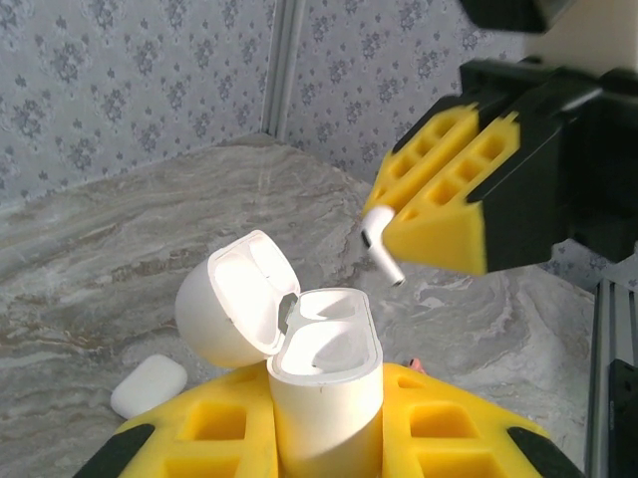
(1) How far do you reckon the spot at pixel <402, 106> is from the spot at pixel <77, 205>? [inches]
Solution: approx. 22.5 inches
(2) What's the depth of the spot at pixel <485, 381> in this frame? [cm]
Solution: approx. 43.4 centimetres
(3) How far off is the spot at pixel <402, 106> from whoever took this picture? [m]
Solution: approx. 0.745 metres
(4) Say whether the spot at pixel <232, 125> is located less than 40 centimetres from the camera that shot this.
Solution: no
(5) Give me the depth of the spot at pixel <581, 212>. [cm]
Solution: approx. 15.5 centimetres
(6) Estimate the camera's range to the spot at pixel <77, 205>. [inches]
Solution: approx. 21.0 inches
